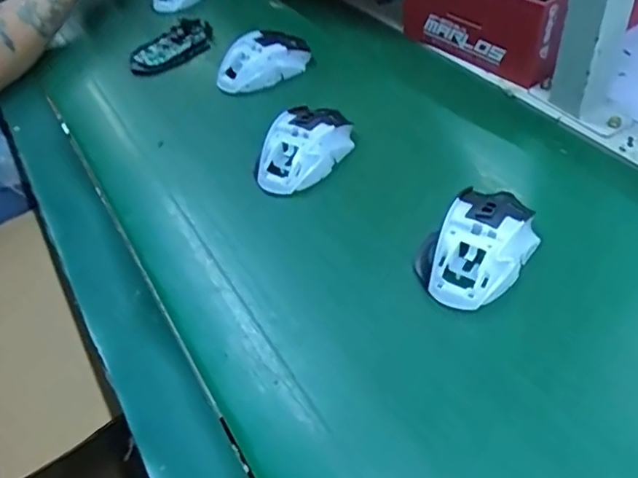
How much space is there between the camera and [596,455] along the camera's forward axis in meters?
0.35

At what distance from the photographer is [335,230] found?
476 millimetres

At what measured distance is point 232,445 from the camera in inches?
14.17

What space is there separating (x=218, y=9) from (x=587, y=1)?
452 mm

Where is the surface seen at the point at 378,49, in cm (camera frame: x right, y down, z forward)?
(7.0, -22.2, 67.5)

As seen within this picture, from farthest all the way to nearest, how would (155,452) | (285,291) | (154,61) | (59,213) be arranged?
(154,61) → (59,213) → (285,291) → (155,452)

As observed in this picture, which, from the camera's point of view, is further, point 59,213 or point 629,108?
point 629,108

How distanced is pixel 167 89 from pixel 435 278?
40.0cm

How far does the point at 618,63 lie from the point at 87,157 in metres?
0.55

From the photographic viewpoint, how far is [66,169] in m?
0.53

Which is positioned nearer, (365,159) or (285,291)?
(285,291)

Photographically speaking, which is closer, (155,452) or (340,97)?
(155,452)

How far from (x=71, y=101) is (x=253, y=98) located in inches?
8.25

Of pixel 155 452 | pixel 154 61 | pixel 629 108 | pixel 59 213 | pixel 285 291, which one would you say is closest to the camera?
pixel 155 452

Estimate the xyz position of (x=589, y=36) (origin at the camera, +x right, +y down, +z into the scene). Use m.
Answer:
(0.231, -0.173, 0.490)

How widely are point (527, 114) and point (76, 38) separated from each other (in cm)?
56.4

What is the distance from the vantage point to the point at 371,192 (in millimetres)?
493

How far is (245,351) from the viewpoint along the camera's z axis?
0.40 metres

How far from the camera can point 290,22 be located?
72.2cm

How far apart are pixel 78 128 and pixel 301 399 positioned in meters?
0.41

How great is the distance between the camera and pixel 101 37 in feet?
2.44

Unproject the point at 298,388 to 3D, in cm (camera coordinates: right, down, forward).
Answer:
(-1.3, 9.8, 37.6)

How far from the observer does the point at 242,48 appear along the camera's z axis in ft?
2.04
